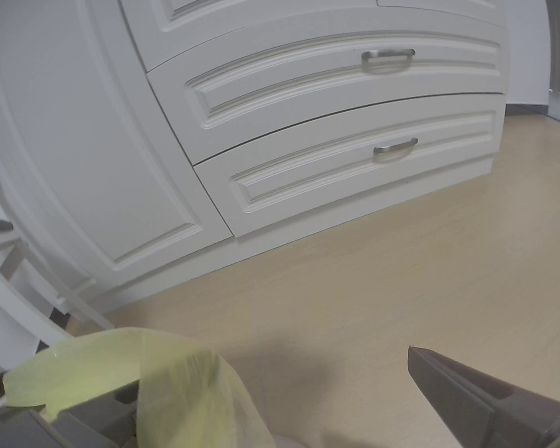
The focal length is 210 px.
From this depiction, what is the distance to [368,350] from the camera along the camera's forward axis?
25.6cm

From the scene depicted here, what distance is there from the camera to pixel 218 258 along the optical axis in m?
0.512

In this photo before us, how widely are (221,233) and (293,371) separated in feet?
1.050

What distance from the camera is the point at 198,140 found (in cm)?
34.8

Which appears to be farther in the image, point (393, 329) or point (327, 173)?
point (327, 173)

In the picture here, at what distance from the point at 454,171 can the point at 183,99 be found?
2.135ft

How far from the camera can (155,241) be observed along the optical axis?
0.453 meters

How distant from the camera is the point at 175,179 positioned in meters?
0.381

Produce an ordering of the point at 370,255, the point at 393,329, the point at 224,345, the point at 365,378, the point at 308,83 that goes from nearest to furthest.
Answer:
the point at 365,378 → the point at 393,329 → the point at 308,83 → the point at 224,345 → the point at 370,255

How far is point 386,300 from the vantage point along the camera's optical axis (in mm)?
309

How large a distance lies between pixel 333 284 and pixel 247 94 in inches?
14.66

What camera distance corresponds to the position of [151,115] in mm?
312

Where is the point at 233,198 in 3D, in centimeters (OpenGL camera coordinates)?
(-9.4, 5.1, -42.0)

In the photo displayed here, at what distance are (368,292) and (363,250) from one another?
0.354 feet

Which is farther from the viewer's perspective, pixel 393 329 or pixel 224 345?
pixel 224 345

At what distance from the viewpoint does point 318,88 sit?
321 mm

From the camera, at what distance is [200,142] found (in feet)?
1.152

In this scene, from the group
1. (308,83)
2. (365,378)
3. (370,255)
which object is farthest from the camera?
(370,255)

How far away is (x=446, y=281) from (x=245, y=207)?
0.419 meters

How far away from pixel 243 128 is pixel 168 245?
309mm

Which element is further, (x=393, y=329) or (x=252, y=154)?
(x=252, y=154)

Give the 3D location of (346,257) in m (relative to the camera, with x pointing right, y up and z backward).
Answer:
(0.141, -0.071, -0.418)

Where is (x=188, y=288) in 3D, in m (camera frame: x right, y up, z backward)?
(-0.251, -0.168, -0.522)
